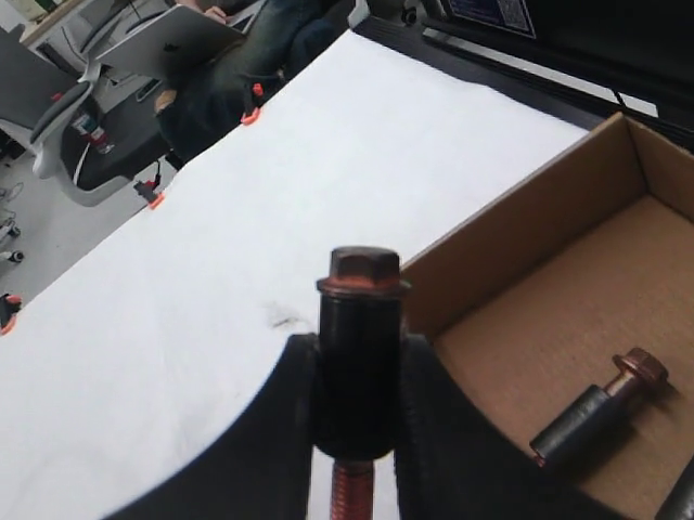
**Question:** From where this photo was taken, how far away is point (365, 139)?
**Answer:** approx. 423 millimeters

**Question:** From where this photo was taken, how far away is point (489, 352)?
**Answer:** approx. 248 millimeters

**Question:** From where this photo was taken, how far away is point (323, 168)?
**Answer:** approx. 429 millimeters

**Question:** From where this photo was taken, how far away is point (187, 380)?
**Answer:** approx. 353 millimeters

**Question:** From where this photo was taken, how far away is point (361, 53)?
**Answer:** approx. 523 millimeters

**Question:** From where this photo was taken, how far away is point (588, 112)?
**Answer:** approx. 322 millimeters

